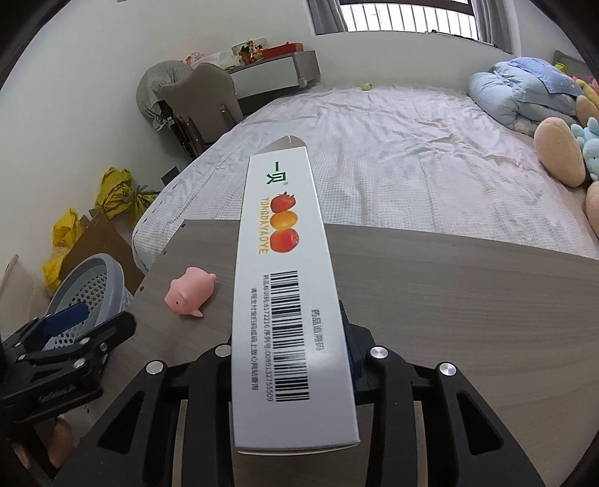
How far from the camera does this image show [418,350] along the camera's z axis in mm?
133

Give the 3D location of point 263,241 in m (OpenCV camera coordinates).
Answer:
(-0.016, -0.006, 0.099)

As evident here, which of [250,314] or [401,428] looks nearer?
[401,428]

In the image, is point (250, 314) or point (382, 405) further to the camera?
point (250, 314)

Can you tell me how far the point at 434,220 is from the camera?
12.65 inches

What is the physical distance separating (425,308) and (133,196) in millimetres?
1438

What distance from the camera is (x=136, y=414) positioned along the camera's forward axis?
47 millimetres

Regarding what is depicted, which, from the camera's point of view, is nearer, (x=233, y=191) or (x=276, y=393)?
(x=276, y=393)

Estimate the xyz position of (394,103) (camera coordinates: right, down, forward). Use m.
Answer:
(0.390, -0.627, 0.743)

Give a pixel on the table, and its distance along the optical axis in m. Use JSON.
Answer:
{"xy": [468, 300], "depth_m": 0.143}

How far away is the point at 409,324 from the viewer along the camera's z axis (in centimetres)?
14.7

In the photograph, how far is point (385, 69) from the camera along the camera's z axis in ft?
3.418

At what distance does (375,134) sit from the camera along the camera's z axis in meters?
0.552

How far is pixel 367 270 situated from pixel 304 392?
0.136 meters

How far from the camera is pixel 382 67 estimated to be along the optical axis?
1.039 metres

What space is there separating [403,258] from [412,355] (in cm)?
8.3

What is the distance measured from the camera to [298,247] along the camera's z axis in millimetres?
96

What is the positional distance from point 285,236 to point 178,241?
0.231 meters
